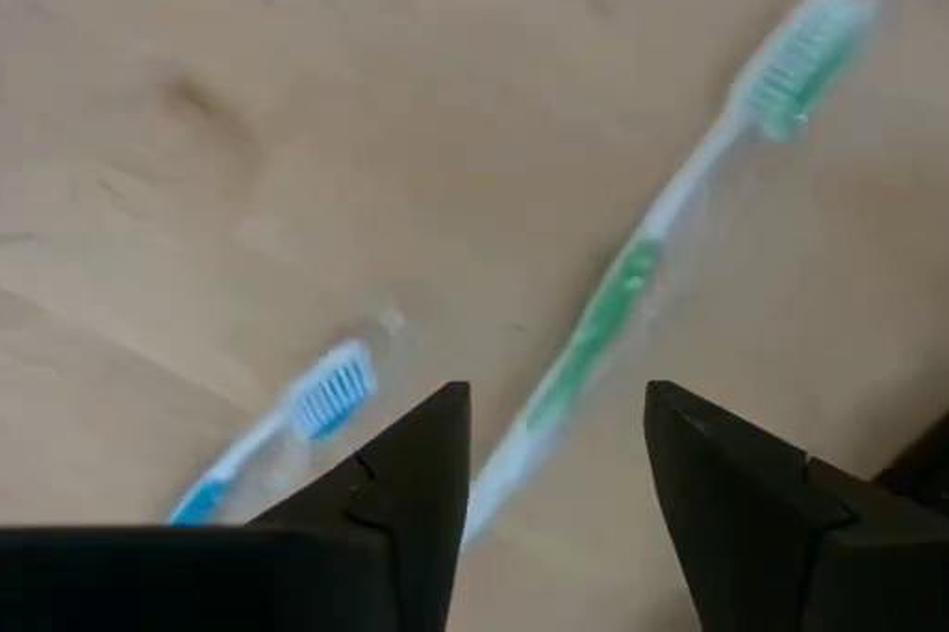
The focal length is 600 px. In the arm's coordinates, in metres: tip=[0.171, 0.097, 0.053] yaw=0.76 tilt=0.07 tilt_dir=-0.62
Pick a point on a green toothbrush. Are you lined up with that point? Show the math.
Green toothbrush: at (605, 314)
Where the gripper would land: (534, 273)
Error right in the image ≈ 0.021 m
Error up in the image ≈ -0.011 m
Image right, in the arm's axes = (cos(yaw), sin(yaw)) = (cos(0.76), sin(0.76)) = (0.725, 0.689)
Image up, in the arm's axes = (-sin(yaw), cos(yaw)) = (-0.689, 0.725)
Move = error right * image right + error up * image up = 0.021 * (0.725, 0.689) + (-0.011) * (-0.689, 0.725) = (0.023, 0.006) m
Target = tip + move = (0.171, 0.097) + (0.023, 0.006) = (0.194, 0.103) m
Distance to move = sqrt(0.023^2 + 0.006^2) = 0.024 m
Lined up (within 0.02 m)? 0.024 >= 0.02, so no
